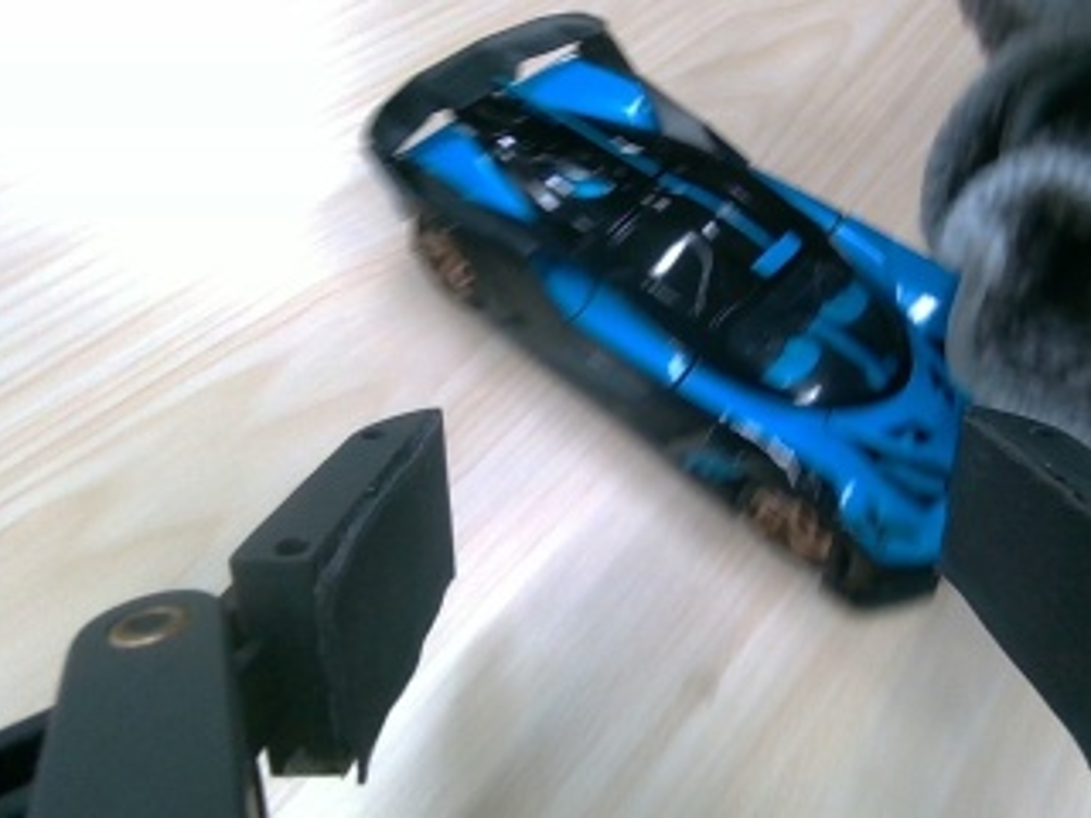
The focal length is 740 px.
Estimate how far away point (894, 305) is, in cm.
14.7
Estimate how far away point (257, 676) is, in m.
0.06
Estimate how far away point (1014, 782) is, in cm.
12.5
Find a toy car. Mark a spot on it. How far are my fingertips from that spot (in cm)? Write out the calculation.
Where the fingertips would meet: at (691, 458), depth ~ 11.4 cm
Toy car: at (734, 315), depth ~ 14.0 cm
Ahead = object depth - fingertip depth = 14.0 - 11.4 = 2.6 cm
Right of the fingertips ~ 1.1 cm
Down from the fingertips ~ -2.5 cm
Distance = sqrt(ahead**2 + right**2 + down**2) = sqrt(2.6**2 + 1.1**2 + (-2.5)**2) = 3.8 cm
